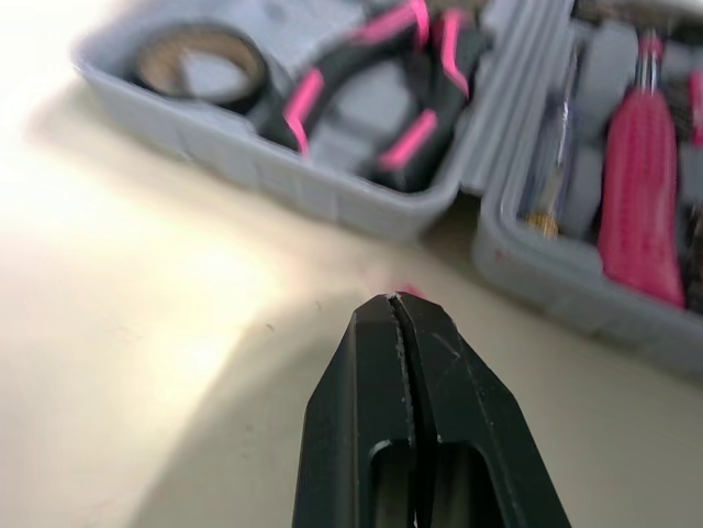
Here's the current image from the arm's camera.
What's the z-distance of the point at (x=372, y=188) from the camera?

0.107m.

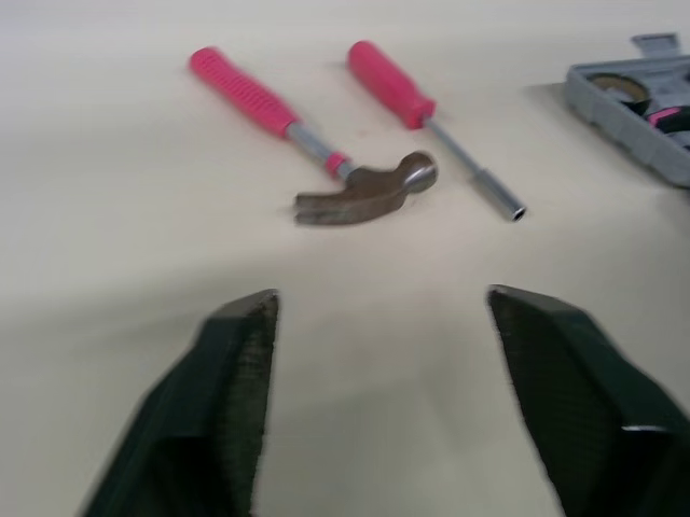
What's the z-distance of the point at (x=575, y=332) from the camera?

0.072m.

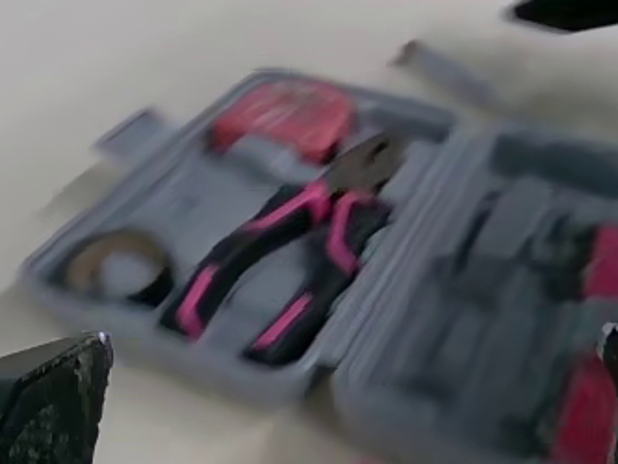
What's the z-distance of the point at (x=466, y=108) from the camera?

0.394m.

